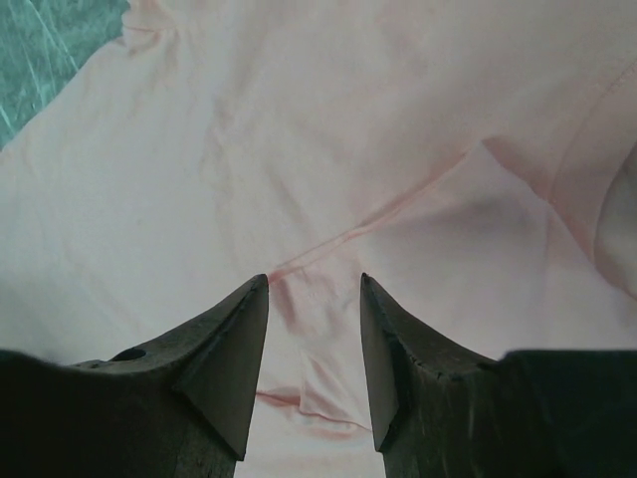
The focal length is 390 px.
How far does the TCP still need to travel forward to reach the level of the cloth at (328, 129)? 0.094 meters
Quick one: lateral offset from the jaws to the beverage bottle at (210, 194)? no beverage bottle visible
